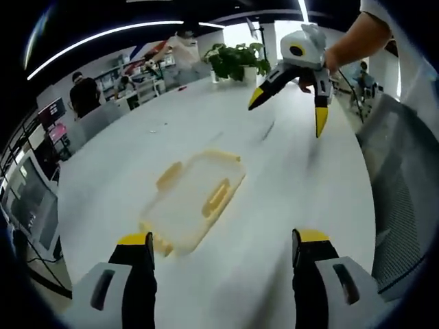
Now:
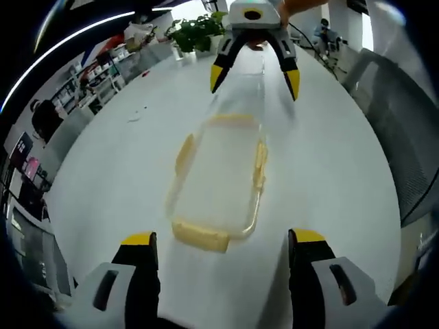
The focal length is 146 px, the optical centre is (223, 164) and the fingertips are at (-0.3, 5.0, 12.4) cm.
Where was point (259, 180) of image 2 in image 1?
[212, 213]
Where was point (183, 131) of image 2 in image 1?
[182, 155]
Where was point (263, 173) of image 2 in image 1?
[220, 208]
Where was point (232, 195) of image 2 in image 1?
[189, 218]
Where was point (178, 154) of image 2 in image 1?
[161, 176]
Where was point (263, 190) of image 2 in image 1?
[214, 223]
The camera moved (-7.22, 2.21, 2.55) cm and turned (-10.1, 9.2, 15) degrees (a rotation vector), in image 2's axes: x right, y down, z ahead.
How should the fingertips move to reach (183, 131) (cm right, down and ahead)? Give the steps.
Same point in image 1: (182, 155)
Lens distortion: small
Corrected for the turn = (182, 155) rotated by (10.1, -9.2, -15) degrees = (150, 143)
Shift in x = 150 − 183 = -33 px
Pixels from centre = 150 − 223 = -73 px
Depth = (focal length × move right − pixels from centre × move ahead) / shift = (146 × (-7.22) − (-73) × 2.55) / (-33) = (-1054.12 − (-186.15)) / (-33) = -867.97 / (-33) = 26.3 cm
Right of the camera ≈ -7.5 cm
Down from the camera ≈ -6.3 cm
From the fingertips = (right, down, depth) − fingertips = (-7.5, -6.3, 26.3) − (-0.3, 5.0, 12.4) = (-7.2, -11.3, 13.9) cm
Is that point where the fingertips would close? no
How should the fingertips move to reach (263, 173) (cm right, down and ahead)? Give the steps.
Same point in image 1: (220, 208)
Lens distortion: small
Corrected for the turn = (220, 208) rotated by (10.1, -9.2, -15) degrees = (205, 184)
Shift in x = 205 − 263 = -58 px
Pixels from centre = 205 − 223 = -18 px
Depth = (focal length × move right − pixels from centre × move ahead) / shift = (146 × (-7.22) − (-18) × 2.55) / (-58) = (-1054.12 − (-45.9)) / (-58) = -1008.22 / (-58) = 17.4 cm
Right of the camera = (x − centre x) × depth / focal length = (263 − 223) × 17.4 / 146 = 4.8 cm
Down from the camera = (y − centre y) × depth / focal length = (173 − 164) × 17.4 / 146 = 1.1 cm
From the fingertips = (right, down, depth) − fingertips = (4.8, 1.1, 17.4) − (-0.3, 5.0, 12.4) = (5.1, -3.9, 5.0) cm
Is that point where the fingertips would close? no
